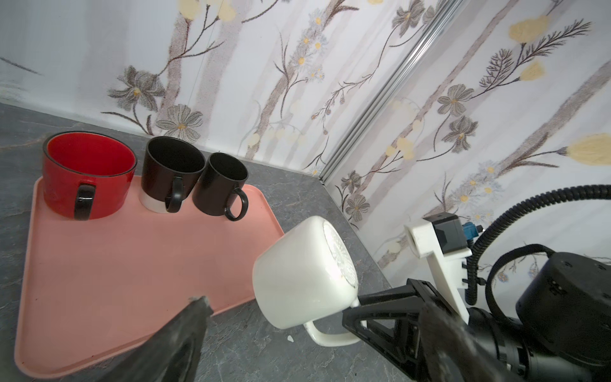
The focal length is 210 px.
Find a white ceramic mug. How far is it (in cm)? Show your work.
Location: (304, 273)
Endpoints: (253, 283), (357, 280)
Size in the image = sqrt((357 - 253)^2 + (283 - 280)^2) = 104 px
Actual size ≈ 10.7 cm
Distance from the camera = focal length * actual size / size in the image = 210 * 10.7 / 104 = 21.6 cm
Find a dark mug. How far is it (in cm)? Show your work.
Location: (223, 178)
Endpoints: (216, 215), (232, 156)
Size in the image = sqrt((232 - 216)^2 + (215 - 156)^2) = 61 px
Actual size ≈ 12.1 cm
Distance from the camera = focal length * actual size / size in the image = 210 * 12.1 / 61 = 41.7 cm
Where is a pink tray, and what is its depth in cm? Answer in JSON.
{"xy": [115, 272], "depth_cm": 28.2}
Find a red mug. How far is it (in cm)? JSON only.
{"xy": [90, 162], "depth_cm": 31.8}
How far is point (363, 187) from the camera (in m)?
0.87
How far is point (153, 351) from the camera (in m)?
0.07
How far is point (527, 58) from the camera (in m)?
0.58
